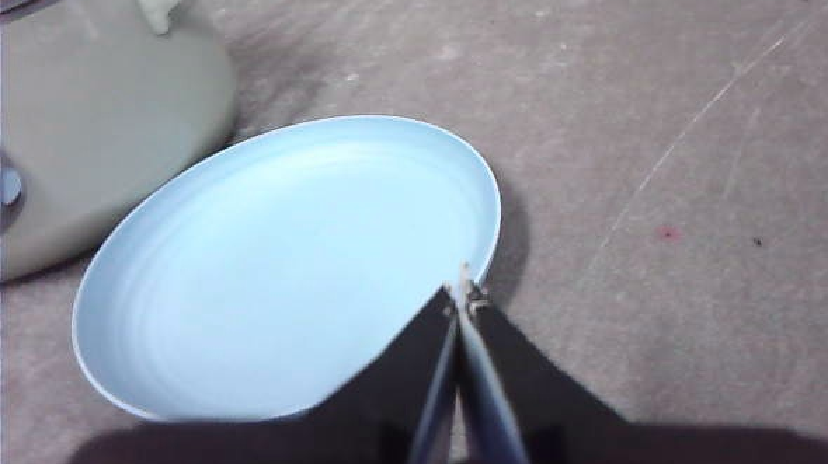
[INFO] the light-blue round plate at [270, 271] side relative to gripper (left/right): left
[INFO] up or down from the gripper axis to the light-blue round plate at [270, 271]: down
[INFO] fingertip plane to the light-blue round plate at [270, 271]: 157 millimetres
